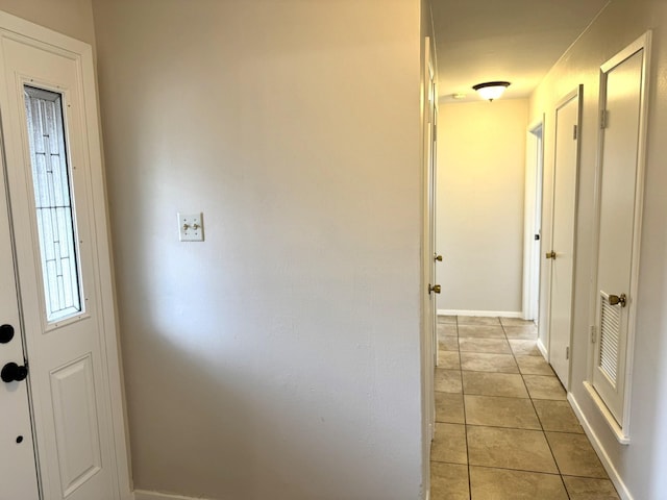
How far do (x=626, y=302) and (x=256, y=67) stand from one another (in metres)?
1.88

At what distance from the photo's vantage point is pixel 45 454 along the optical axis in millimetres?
1674

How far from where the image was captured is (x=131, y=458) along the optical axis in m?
2.12

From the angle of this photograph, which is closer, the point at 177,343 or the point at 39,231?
the point at 39,231

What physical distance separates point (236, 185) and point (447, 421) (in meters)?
2.03

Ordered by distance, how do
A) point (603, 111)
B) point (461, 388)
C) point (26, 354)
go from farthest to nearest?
point (461, 388)
point (603, 111)
point (26, 354)

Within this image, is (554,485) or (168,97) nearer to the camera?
(168,97)

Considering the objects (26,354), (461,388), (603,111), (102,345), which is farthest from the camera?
(461,388)

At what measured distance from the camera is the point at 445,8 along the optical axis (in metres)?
2.34

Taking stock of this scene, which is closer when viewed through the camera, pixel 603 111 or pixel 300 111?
pixel 300 111

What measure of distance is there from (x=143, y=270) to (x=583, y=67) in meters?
2.77

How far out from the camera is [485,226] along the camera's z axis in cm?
502

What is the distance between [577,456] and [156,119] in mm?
2700

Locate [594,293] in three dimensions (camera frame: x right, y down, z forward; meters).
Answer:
(1.43, 0.24, 2.48)

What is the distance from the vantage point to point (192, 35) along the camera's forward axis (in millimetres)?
1792

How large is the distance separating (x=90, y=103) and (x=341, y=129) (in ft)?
3.38

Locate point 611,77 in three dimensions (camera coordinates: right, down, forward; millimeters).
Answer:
(1397, -868, 2281)

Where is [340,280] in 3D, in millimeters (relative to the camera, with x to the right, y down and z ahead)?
(26, 119, 1763)

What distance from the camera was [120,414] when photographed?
204 cm

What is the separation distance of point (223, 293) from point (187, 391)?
50cm

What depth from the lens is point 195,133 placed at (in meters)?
1.84

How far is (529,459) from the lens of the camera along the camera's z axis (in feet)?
8.00

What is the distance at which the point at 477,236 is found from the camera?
16.6 ft
